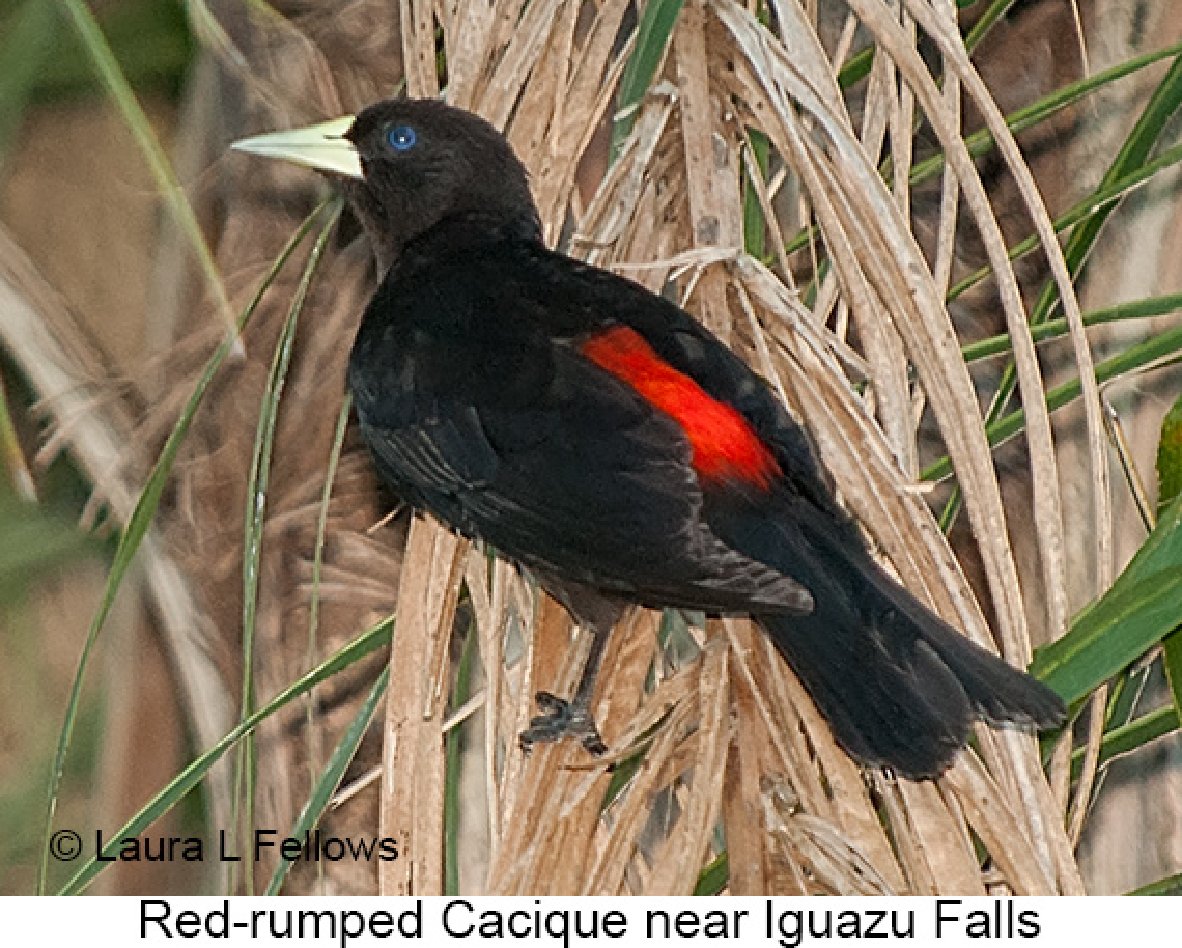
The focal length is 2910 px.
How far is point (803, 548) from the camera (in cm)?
74.8
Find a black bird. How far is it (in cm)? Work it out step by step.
Location: (621, 442)
Edge pixels: (254, 137), (957, 747)
Apparent size = √((957 - 254)² + (747 - 137)²) = 931 px
True size ≈ 24.2 cm
Distance from the camera = focal length × true size / apparent size = 2910 × 24.2 / 931 = 75.6 cm
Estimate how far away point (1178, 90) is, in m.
0.774
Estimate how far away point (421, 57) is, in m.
0.822
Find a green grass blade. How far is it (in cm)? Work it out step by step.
Location: (144, 523)
Edge pixels: (38, 890), (324, 206)
Apparent size = √((324 - 38)² + (890 - 206)²) = 741 px
True size ≈ 19.2 cm
Distance from the camera = focal length × true size / apparent size = 2910 × 19.2 / 741 = 75.4 cm
